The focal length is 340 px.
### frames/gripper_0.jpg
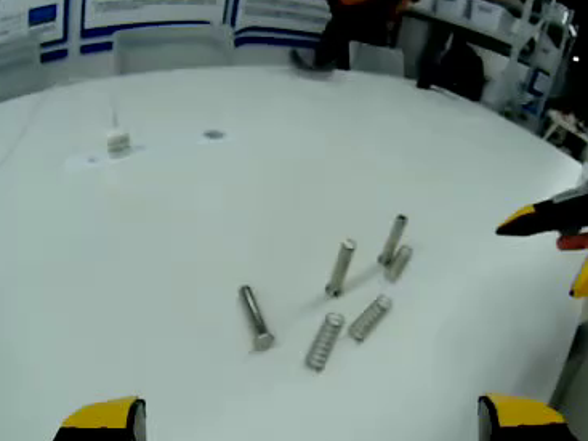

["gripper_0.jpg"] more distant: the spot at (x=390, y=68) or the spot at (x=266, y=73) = spot at (x=390, y=68)
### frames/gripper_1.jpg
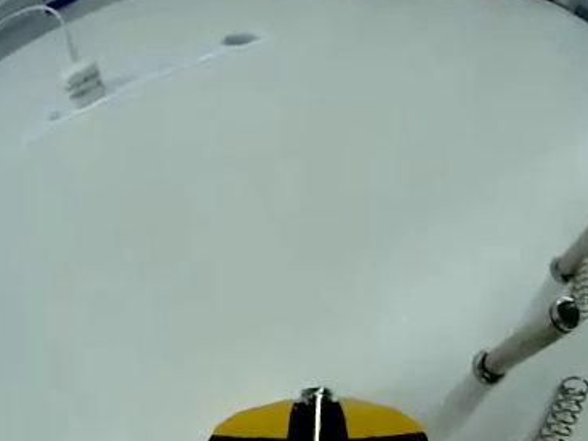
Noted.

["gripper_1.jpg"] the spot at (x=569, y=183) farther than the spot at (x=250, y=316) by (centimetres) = 5.2
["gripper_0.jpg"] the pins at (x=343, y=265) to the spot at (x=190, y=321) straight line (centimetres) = 13.6
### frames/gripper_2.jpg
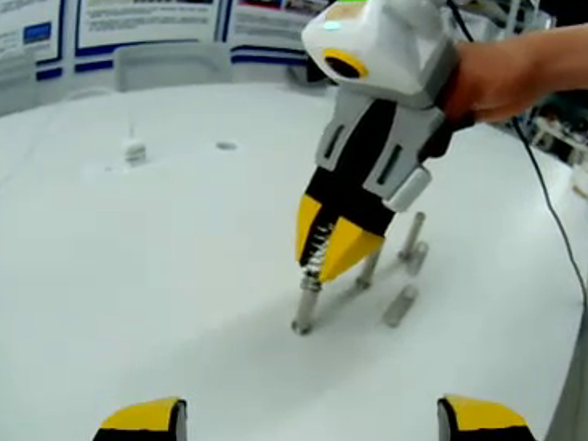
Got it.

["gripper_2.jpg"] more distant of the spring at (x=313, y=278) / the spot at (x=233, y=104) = spot at (x=233, y=104)
